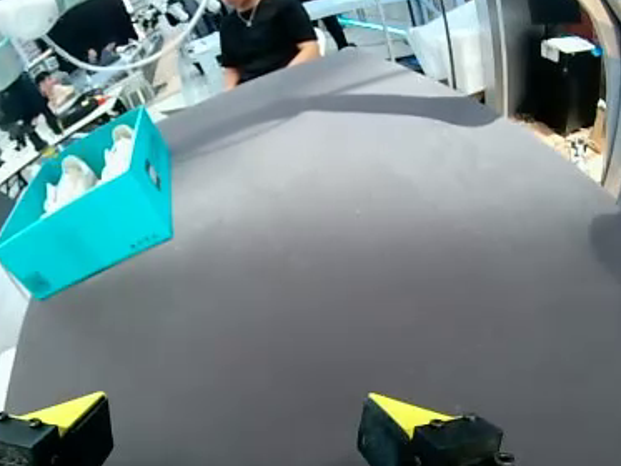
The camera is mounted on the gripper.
[request] Let me know the depth of the surface at (154, 381). A rough figure will do.
[reply] approx. 341 mm
[request] how far away is the surface at (457, 323) from the camera in this shot
A rough figure will do.
[reply] approx. 324 mm
[request] From the surface at (82, 333), how far is the surface at (422, 142)? A rough figure will do.
[reply] approx. 616 mm
[request] What distance is the surface at (463, 87) from the camera at? A rough figure will do.
[reply] approx. 1933 mm
[request] So how far away from us is the surface at (69, 302) in this picture? A rough figure will do.
[reply] approx. 476 mm
[request] please estimate depth for the surface at (165, 233)
A rough figure will do.
[reply] approx. 522 mm
[request] Camera distance of the surface at (82, 333)? A rough figure will do.
[reply] approx. 417 mm
